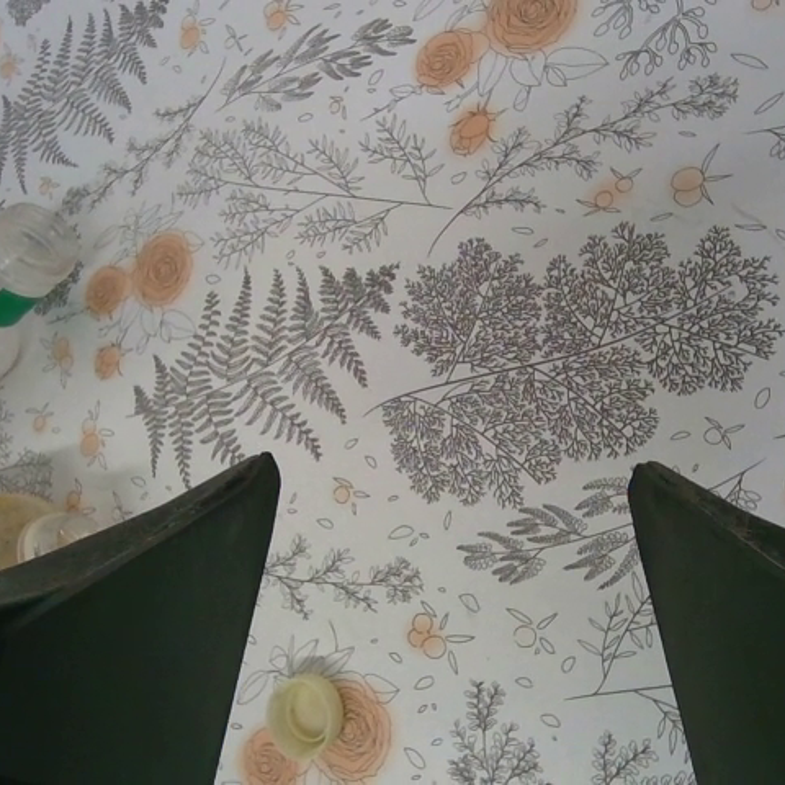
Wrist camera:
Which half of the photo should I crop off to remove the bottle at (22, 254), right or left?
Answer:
left
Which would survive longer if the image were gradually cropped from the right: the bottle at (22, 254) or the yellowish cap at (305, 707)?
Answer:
the bottle
